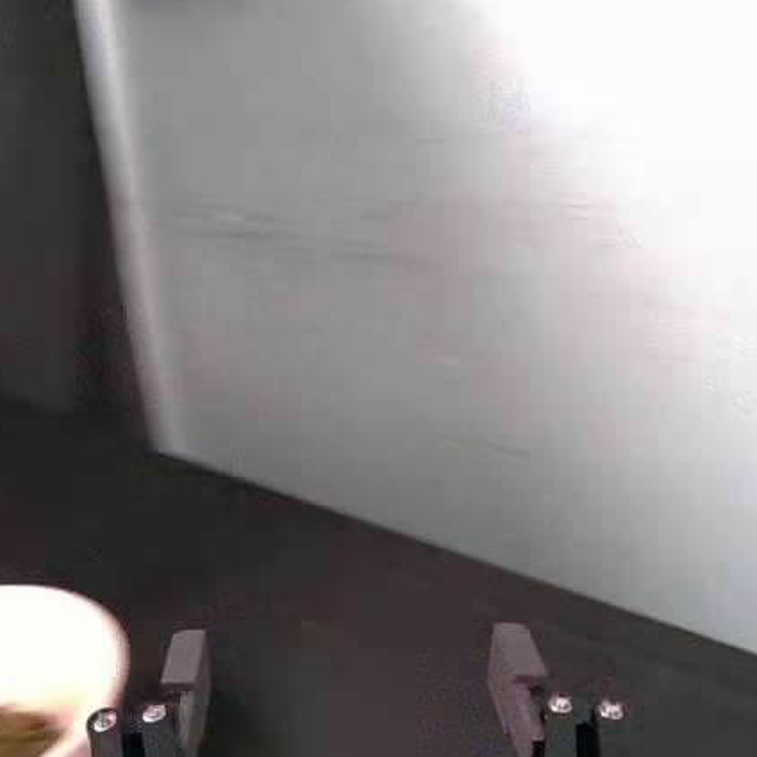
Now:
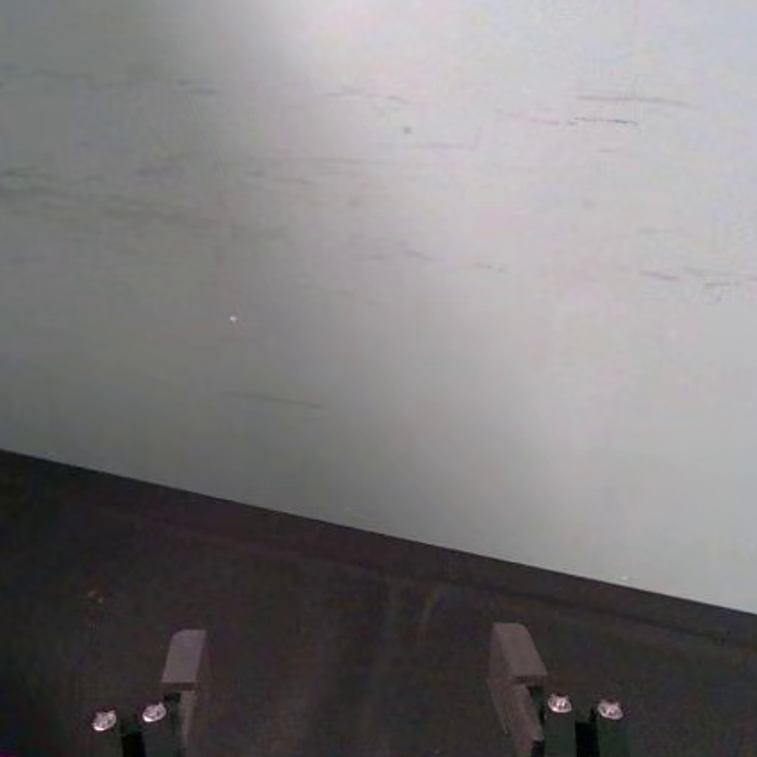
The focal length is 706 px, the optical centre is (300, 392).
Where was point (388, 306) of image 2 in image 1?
[614, 355]
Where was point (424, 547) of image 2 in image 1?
[644, 620]
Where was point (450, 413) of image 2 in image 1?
[680, 473]
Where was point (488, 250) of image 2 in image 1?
[735, 301]
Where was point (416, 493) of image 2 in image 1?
[635, 555]
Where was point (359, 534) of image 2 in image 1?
[572, 598]
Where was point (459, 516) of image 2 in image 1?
[684, 586]
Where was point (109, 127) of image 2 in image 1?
[341, 176]
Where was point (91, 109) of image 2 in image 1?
[325, 160]
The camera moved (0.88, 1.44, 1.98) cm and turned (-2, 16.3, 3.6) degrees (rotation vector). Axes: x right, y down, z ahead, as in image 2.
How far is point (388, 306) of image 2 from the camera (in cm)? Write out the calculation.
Same point in image 1: (614, 355)
Lens distortion: small
Corrected for the turn = (614, 355) rotated by (2, -16.3, -3.6) degrees = (392, 322)
Parallax in y = 322 − 306 = 16 px
Pixels from centre = 322 − 392 = -70 px
Depth = (focal length × move down − pixels from centre × move ahead) ÷ parallax = (706 × 1.44 − (-70) × 1.98) ÷ 16 = (1016.64 − (-138.6)) ÷ 16 = 1155.24 ÷ 16 = 72.2 cm
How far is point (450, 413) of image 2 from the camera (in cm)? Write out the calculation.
Same point in image 1: (680, 473)
Lens distortion: small
Corrected for the turn = (680, 473) rotated by (2, -16.3, -3.6) degrees = (452, 426)
Parallax in y = 426 − 413 = 13 px
Pixels from centre = 426 − 392 = 34 px
Depth = (focal length × move down − pixels from centre × move ahead) ÷ parallax = (706 × 1.44 − 34 × 1.98) ÷ 13 = (1016.64 − 67.32) ÷ 13 = 949.32 ÷ 13 = 73.0 cm
